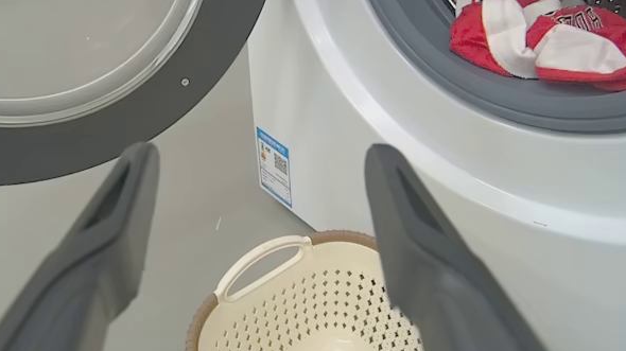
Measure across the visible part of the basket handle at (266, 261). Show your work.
Real span ≈ 10.4 cm
Edges: (215, 294), (305, 236)
Apparent span = sqrt((305 - 215)^2 + (294 - 236)^2) = 107 px
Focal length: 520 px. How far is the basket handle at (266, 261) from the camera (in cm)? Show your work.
Depth = focal length * real span / apparent span = 520 * 10.4 / 107 = 50.5 cm
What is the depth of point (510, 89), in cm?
39.5
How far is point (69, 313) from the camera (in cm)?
7.0
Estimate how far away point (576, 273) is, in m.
0.39
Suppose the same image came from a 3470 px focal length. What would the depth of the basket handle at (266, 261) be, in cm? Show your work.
Depth = focal length * real span / apparent span = 3470 * 10.4 / 107 = 337.3 cm
